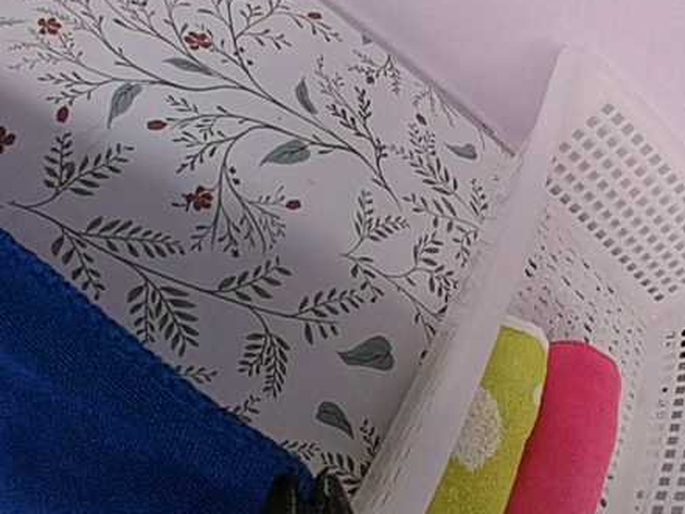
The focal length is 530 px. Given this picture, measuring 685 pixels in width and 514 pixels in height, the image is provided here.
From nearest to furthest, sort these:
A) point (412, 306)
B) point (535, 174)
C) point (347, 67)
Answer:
point (535, 174)
point (412, 306)
point (347, 67)

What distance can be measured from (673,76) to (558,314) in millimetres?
180

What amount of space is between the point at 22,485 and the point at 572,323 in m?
0.339

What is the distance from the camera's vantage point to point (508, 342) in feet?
0.757

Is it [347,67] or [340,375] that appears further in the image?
[347,67]

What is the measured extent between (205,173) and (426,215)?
135 millimetres

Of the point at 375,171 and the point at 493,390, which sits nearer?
the point at 493,390

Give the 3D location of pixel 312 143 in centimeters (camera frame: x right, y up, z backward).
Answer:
(-1.7, 6.5, -30.1)

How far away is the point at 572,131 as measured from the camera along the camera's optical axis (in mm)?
327

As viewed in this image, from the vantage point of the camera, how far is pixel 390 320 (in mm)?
282

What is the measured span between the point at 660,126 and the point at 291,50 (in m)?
0.254

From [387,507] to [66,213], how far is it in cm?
18.7

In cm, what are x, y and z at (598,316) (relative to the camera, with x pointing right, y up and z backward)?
(19.0, -4.5, -36.0)

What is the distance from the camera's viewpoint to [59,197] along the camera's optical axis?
0.222 metres

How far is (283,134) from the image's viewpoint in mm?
293

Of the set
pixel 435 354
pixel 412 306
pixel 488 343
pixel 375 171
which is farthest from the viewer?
pixel 375 171

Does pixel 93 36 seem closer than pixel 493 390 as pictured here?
No

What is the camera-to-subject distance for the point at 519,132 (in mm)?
378

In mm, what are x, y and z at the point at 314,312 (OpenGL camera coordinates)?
(-14, -28, -264)

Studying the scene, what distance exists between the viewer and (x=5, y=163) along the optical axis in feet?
0.702

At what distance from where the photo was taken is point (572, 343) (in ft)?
0.849

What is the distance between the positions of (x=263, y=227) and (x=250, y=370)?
0.241 ft

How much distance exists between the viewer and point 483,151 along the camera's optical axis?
36.9cm
